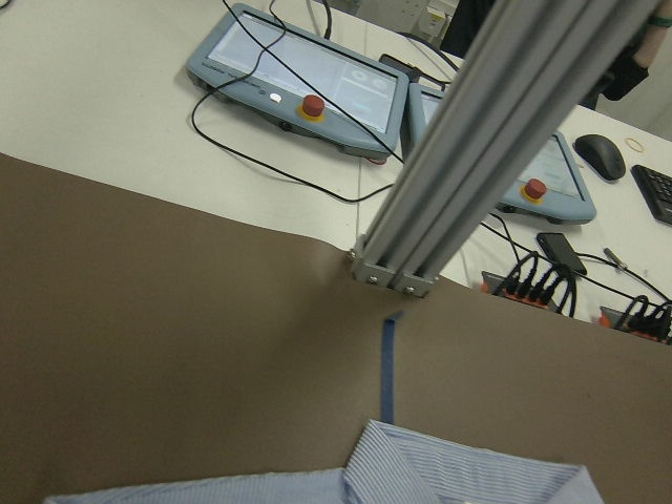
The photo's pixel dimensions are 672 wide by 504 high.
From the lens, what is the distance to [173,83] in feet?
2.114

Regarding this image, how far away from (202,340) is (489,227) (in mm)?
457

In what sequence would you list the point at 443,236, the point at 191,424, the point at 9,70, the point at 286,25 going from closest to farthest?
the point at 191,424 < the point at 443,236 < the point at 9,70 < the point at 286,25

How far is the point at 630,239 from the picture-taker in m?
0.794

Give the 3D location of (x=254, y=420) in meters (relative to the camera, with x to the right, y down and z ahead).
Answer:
(-0.051, 0.104, 0.305)

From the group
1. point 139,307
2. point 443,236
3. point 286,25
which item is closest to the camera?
point 139,307

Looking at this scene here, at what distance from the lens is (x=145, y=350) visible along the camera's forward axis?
31.0 cm

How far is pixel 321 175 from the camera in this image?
24.89 inches

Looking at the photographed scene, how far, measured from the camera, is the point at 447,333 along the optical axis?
0.401 meters

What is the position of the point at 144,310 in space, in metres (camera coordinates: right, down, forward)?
(-0.128, 0.037, 0.326)

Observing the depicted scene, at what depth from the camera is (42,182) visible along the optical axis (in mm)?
361

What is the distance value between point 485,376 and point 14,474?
1.037 ft

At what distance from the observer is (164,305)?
0.334 m

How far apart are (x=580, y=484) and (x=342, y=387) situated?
0.595 feet

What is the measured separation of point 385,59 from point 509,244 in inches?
15.99

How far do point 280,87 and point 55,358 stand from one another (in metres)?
0.481

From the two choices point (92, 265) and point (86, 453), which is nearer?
point (86, 453)

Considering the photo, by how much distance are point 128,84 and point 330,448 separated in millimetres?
523

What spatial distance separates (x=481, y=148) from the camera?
294mm

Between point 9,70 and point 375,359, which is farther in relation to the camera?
point 9,70

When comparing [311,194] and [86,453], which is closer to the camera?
[86,453]

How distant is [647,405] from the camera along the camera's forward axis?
42.7 centimetres

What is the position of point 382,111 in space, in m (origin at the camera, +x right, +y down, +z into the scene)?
(0.068, -0.209, 0.714)
